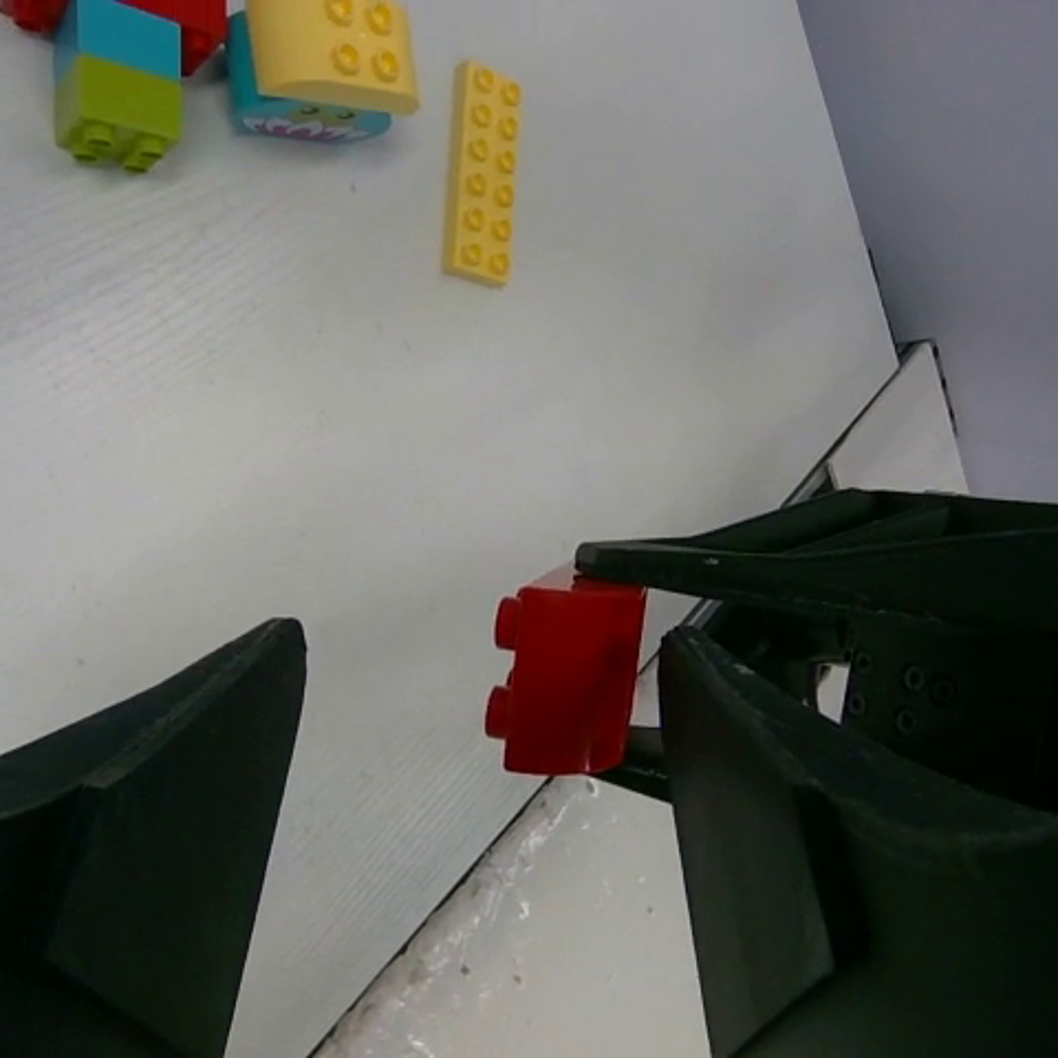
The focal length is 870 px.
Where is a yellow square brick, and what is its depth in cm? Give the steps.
Pixel: (342, 54)
Edges: (254, 57), (411, 57)
Apparent size = 411 - 254 = 157 px
True size: about 5.5 cm
Depth = focal length * true size / apparent size = 870 * 5.5 / 157 = 30.5 cm
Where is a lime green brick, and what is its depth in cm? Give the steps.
Pixel: (115, 111)
Edges: (56, 102), (181, 127)
Apparent size = sqrt((181 - 56)^2 + (127 - 102)^2) = 127 px
True size: about 3.9 cm
Depth = focal length * true size / apparent size = 870 * 3.9 / 127 = 26.7 cm
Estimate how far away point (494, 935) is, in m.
0.418
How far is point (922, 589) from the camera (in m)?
0.144
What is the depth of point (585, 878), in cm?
45.7
